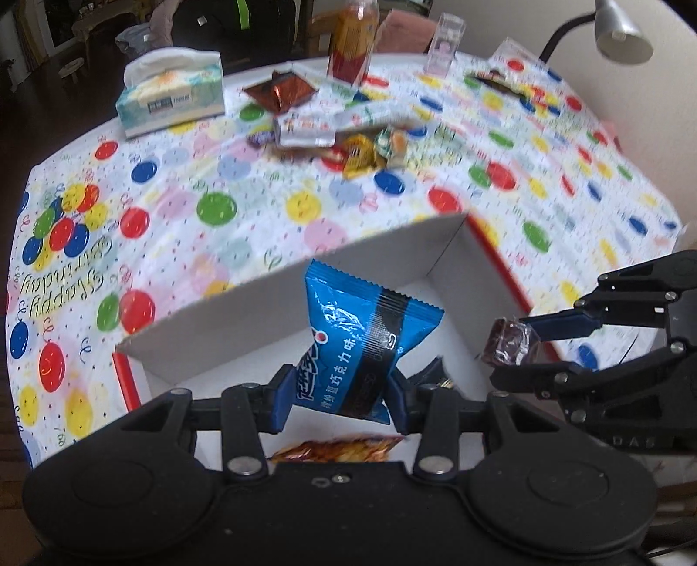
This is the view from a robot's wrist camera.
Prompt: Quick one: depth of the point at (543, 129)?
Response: 526mm

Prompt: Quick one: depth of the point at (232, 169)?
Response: 363mm

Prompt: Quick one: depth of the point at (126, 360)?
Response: 166mm

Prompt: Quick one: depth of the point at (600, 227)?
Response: 438mm

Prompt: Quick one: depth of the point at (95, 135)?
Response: 371mm

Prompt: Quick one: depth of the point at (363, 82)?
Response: 477mm

